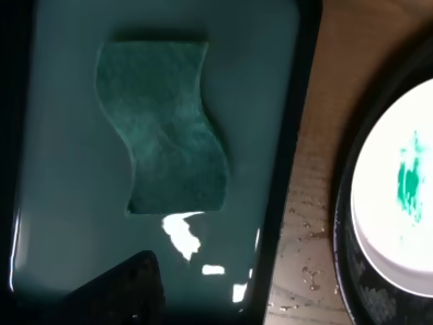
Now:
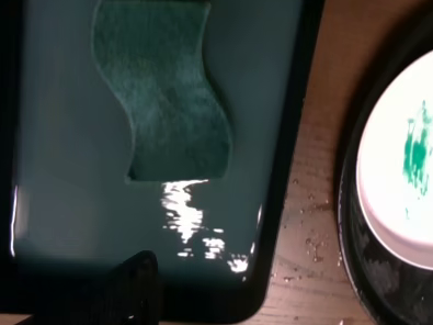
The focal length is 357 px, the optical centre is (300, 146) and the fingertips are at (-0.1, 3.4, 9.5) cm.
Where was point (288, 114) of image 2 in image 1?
[284, 146]
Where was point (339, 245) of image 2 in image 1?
[335, 273]
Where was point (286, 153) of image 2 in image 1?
[282, 183]
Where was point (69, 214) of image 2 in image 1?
[69, 246]
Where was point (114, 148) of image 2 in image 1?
[114, 181]
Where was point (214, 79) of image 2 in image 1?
[212, 114]
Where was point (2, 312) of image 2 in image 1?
out of view
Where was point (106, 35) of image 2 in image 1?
[109, 75]
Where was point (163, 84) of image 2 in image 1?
[162, 120]
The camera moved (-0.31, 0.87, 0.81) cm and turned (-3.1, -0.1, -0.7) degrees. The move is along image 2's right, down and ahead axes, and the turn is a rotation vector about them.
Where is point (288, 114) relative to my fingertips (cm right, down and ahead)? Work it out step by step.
In image 1: (284, 146)
Lens distortion: small
With the camera's turn undone = (284, 146) rotated by (3.1, 0.1, 0.7) degrees = (285, 126)
Parallax in y = 126 - 114 = 12 px
Pixels from centre = 126 - 146 = -20 px
Depth = (focal length * move down - pixels from centre * move ahead) / parallax = (357 * 0.87 - (-20) * 0.81) / 12 = (310.59 - (-16.2)) / 12 = 326.79 / 12 = 27.2 cm
Right of the camera = (x - centre x) * depth / focal length = (288 - 300) * 27.2 / 357 = -0.9 cm
Down from the camera = (y - centre y) * depth / focal length = (114 - 146) * 27.2 / 357 = -2.4 cm
From the fingertips = (right, down, depth) - fingertips = (-0.9, -2.4, 27.2) - (-0.1, 3.4, 9.5) = (-0.8, -5.8, 17.7) cm
Between the fingers? no
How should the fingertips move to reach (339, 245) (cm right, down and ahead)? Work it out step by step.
In image 1: (335, 273)
Lens distortion: small
With the camera's turn undone = (335, 273) rotated by (3.1, 0.1, 0.7) degrees = (334, 252)
Parallax in y = 252 - 245 = 7 px, too small to triangulate
Depth ~ 28.2 cm
Right of the camera = (x - centre x) * depth / focal length = (339 - 300) * 28.2 / 357 = 3.1 cm
Down from the camera = (y - centre y) * depth / focal length = (245 - 146) * 28.2 / 357 = 7.8 cm
From the fingertips = (right, down, depth) - fingertips = (3.1, 7.8, 28.2) - (-0.1, 3.4, 9.5) = (3.2, 4.4, 18.7) cm
Between the fingers? no
